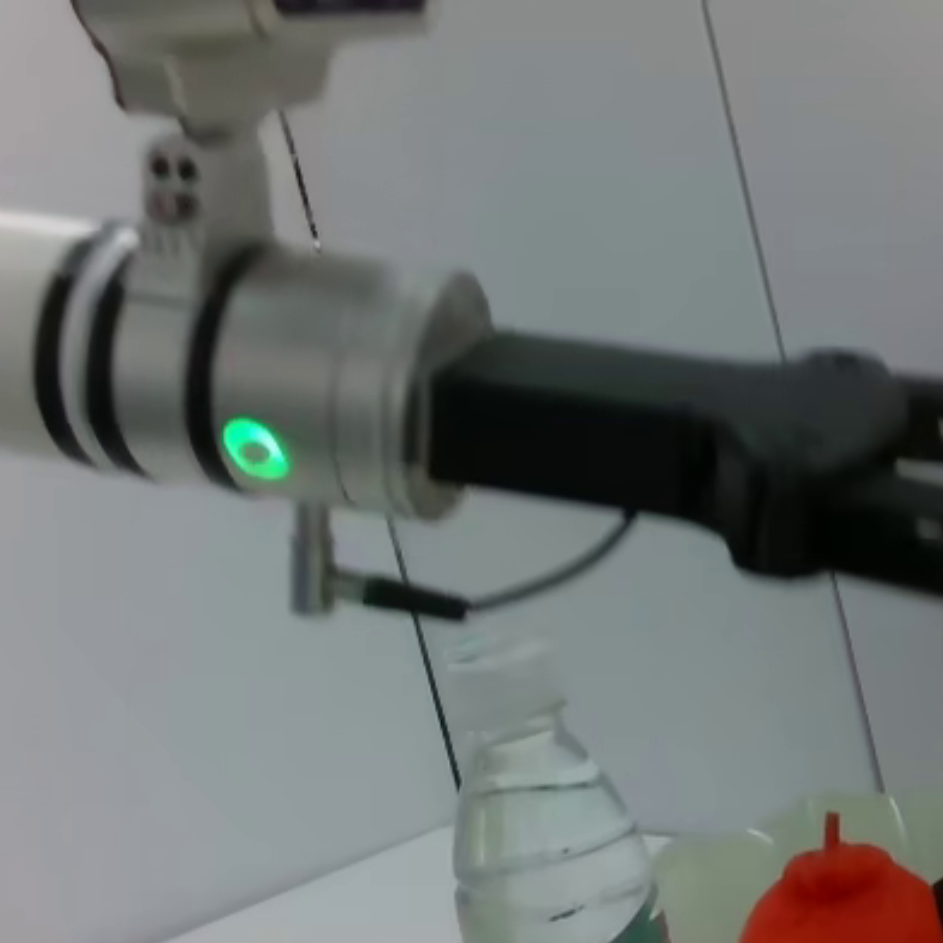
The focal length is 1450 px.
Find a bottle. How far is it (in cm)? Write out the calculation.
Pixel: (561, 924)
Edges: (463, 929), (652, 883)
Apparent size = √((652 - 463)² + (929 - 883)²) = 195 px
True size ≈ 5.6 cm
Depth = focal length · true size / apparent size = 1450 · 5.6 / 195 = 41.6 cm
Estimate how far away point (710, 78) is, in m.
0.67
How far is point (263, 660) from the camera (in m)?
0.94
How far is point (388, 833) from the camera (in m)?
0.99
